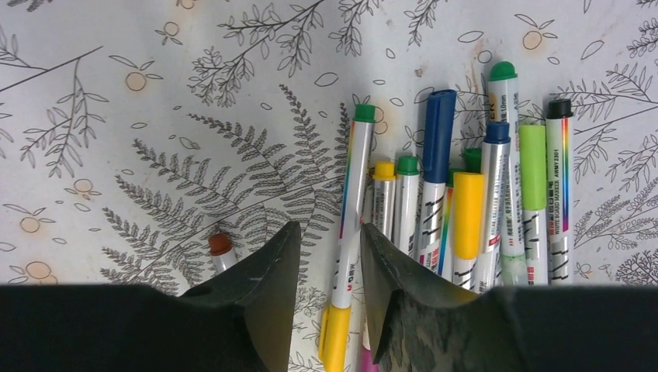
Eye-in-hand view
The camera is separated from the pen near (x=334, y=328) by 7 in.
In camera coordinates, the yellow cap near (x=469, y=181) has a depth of 6 in.
